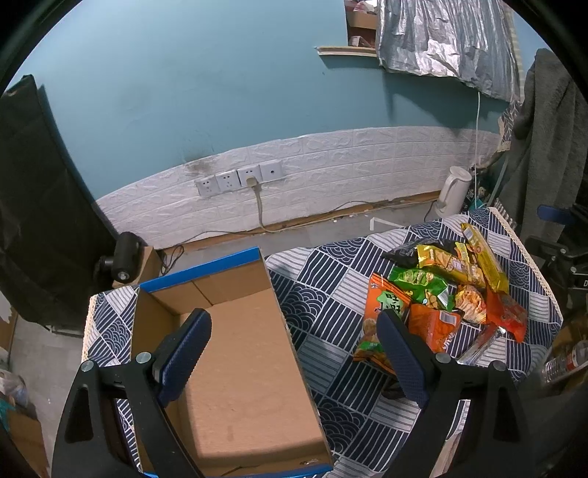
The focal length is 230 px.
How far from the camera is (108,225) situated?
31.60 inches

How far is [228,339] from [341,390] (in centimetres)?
20.5

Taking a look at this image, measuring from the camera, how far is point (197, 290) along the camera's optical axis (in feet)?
1.190

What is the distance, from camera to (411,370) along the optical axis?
0.067 meters

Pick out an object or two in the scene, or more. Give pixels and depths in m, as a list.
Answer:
- blue cardboard box (235, 368): 0.315 m
- patterned tablecloth (331, 279): 0.394 m

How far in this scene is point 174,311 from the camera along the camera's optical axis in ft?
1.268

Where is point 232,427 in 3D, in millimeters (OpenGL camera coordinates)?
(-88, -264, -246)

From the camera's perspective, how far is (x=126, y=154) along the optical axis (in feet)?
2.054

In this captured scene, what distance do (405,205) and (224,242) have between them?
3.026 ft

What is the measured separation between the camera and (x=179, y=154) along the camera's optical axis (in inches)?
27.32

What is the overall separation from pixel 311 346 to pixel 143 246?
993 millimetres

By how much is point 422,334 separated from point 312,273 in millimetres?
214

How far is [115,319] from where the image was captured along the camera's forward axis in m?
0.385

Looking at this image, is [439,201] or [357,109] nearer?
[357,109]

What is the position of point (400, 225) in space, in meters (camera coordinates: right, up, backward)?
(0.505, 0.102, -0.967)

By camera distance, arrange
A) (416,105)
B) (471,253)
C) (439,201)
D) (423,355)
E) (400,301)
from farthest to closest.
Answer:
(439,201) > (416,105) > (471,253) > (400,301) > (423,355)

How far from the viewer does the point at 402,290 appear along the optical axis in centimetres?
35.0

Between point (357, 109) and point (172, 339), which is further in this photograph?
point (357, 109)
